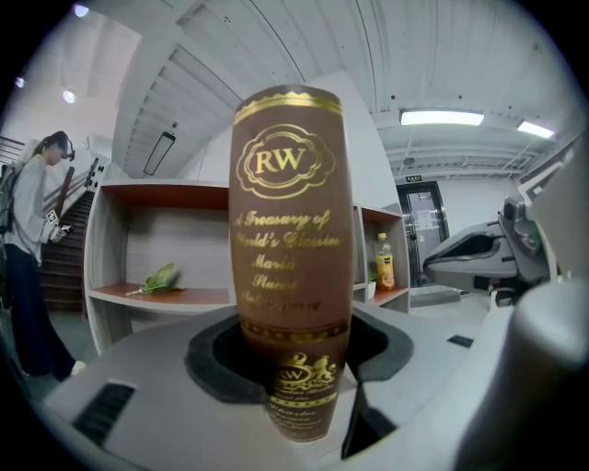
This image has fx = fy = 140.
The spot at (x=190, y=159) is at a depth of 1.870 m.
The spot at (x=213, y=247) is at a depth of 0.320 m.
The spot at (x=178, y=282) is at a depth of 0.267 m.
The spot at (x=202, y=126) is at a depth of 1.397 m.
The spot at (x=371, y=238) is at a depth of 0.534 m.
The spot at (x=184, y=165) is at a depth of 1.994 m.
